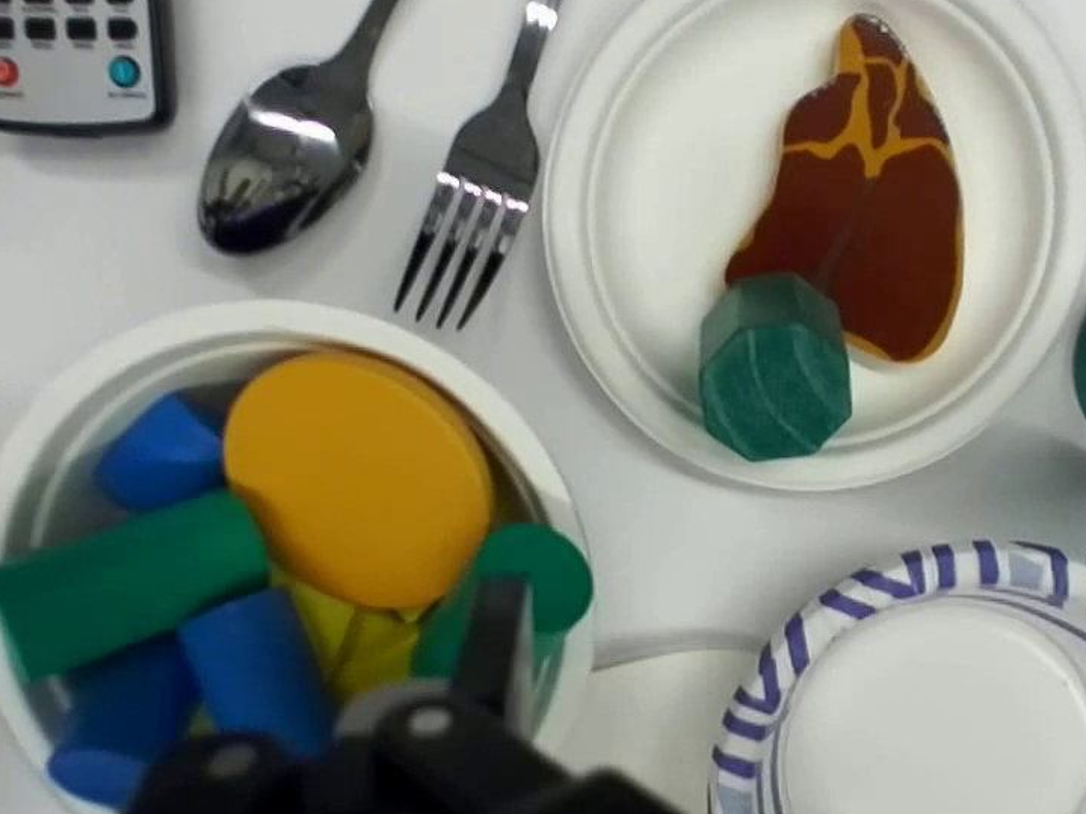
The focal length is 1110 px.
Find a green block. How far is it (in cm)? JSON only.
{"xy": [774, 363], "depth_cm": 27.0}
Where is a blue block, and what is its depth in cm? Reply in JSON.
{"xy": [157, 473], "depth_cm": 28.1}
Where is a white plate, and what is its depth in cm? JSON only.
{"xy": [701, 73], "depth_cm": 30.2}
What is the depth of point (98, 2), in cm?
28.3
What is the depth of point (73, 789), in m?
0.272
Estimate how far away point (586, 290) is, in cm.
31.3
